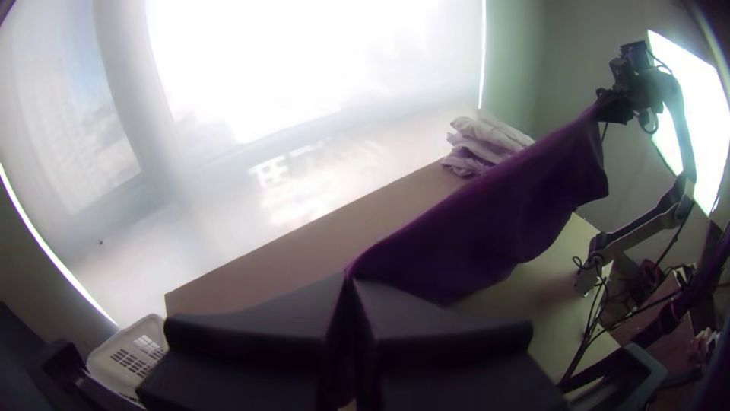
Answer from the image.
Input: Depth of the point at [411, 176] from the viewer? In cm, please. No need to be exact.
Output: Estimated at 88 centimeters.
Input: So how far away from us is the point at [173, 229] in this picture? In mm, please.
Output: That's 664 millimeters.
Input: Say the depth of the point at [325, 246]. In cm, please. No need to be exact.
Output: Roughly 68 centimeters from the viewpoint.
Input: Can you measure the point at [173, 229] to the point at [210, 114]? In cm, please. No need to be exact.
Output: It comes to 36 centimeters.
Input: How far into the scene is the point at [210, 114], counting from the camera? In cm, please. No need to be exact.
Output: 57 centimeters, roughly.
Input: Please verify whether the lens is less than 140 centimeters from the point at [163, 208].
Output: yes
